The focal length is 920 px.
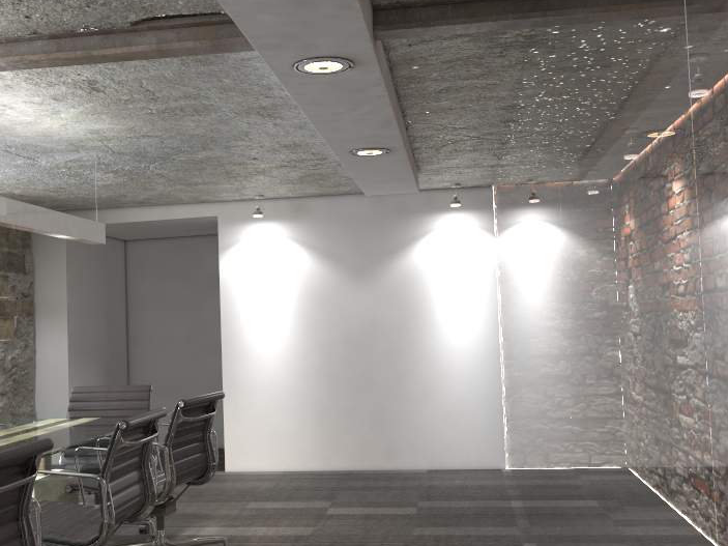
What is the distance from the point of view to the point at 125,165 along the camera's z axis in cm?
553

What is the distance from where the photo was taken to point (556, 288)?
113 inches

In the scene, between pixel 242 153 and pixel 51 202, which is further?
pixel 51 202

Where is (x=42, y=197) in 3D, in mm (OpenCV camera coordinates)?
(-2381, -561, 6696)

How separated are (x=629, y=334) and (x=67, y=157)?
4226 millimetres

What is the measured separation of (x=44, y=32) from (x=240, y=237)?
4307 mm

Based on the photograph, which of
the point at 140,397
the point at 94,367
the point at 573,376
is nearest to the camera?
the point at 573,376

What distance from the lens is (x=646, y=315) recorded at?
152 centimetres

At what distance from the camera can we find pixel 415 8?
2938 mm

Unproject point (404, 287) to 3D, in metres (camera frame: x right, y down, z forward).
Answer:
(0.31, 0.11, 7.14)

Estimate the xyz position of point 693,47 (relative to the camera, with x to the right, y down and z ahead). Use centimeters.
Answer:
(41, -28, 116)

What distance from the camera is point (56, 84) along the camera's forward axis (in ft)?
12.0

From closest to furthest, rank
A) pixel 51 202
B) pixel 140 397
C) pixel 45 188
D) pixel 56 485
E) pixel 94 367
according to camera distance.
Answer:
pixel 56 485, pixel 140 397, pixel 45 188, pixel 51 202, pixel 94 367

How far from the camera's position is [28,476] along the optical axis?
8.70 feet

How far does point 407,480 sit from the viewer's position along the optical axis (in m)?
6.62

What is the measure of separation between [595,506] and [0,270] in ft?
18.9

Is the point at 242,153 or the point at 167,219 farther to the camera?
the point at 167,219

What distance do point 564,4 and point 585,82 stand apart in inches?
15.4

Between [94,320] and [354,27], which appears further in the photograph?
[94,320]

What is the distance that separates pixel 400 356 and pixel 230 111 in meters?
3.30

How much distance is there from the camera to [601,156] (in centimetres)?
190

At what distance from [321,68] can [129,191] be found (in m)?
3.81

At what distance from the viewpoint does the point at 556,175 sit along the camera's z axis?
272cm
